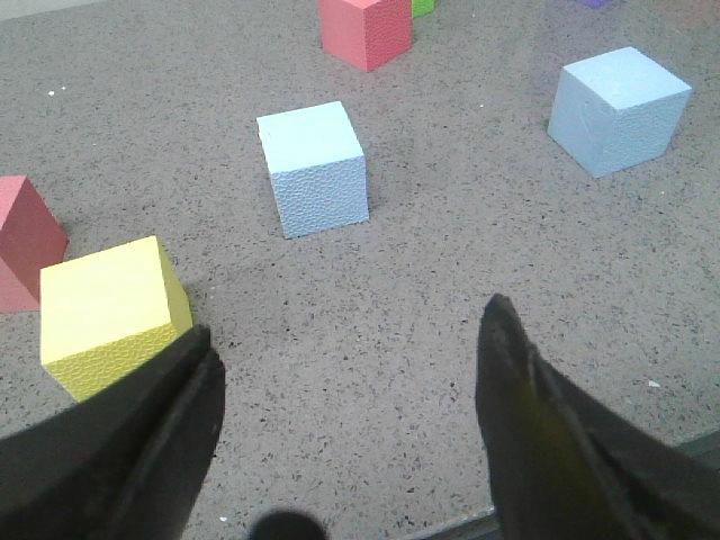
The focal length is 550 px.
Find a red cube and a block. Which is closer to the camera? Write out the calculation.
Red cube: at (366, 33), depth ≈ 47.9 cm
Block: at (619, 107), depth ≈ 35.7 cm
Comparison: 35.7 < 47.9
Closer to the camera: block
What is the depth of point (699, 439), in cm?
27.4
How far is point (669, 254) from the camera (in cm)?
34.9
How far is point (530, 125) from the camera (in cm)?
44.1
